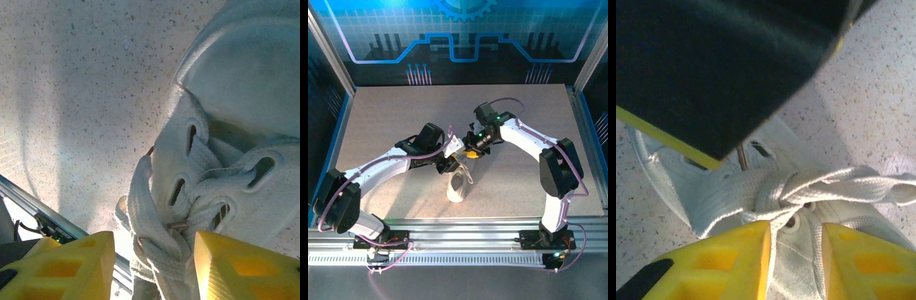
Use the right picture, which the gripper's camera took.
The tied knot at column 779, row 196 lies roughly 2.4 centimeters from the fingertips.
